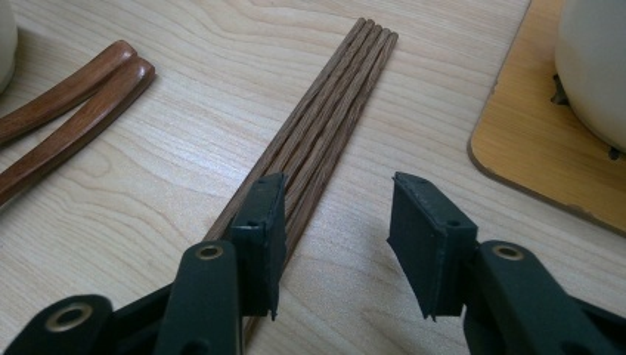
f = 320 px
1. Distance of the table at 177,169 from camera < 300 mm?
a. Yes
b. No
a
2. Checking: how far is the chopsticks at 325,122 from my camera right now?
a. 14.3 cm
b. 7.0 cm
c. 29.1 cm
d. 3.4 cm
a
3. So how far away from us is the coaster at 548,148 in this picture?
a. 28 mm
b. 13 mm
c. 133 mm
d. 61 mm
c
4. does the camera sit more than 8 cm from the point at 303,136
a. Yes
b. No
a
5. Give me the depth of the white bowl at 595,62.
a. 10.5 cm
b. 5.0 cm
a
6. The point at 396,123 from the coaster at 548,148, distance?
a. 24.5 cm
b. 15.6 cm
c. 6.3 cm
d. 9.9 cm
c
